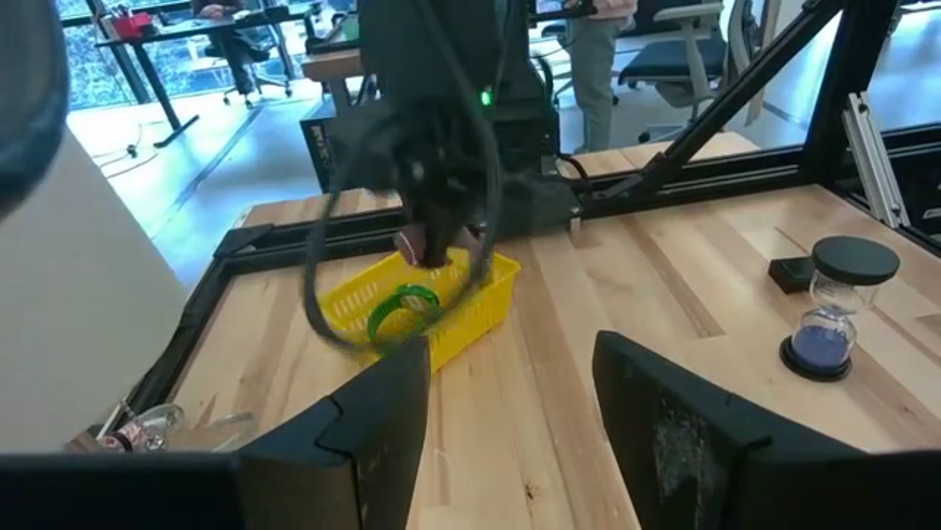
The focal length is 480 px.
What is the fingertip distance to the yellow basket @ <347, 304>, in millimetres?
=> 348 mm
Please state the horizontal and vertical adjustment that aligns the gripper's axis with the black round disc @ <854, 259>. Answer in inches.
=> 9.3 in to the right; 1.7 in down
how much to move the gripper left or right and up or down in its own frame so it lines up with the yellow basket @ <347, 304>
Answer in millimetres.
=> 126 mm to the left; 122 mm down
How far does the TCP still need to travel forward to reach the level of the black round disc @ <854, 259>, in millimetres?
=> 194 mm
